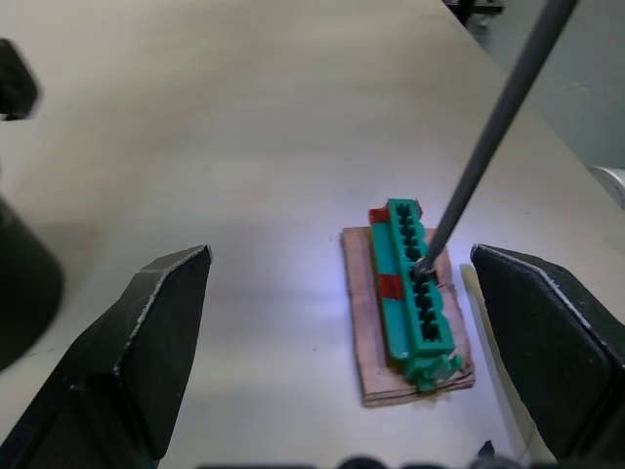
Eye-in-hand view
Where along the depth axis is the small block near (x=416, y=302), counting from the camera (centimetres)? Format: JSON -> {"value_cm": 8.8}
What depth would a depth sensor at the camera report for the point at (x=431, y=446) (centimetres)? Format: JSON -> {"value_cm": 7.8}
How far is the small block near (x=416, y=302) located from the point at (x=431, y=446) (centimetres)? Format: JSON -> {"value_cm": 2.9}
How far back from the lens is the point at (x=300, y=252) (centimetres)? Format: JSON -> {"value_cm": 10.7}
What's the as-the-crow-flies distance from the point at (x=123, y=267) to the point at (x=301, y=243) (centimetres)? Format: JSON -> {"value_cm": 4.9}
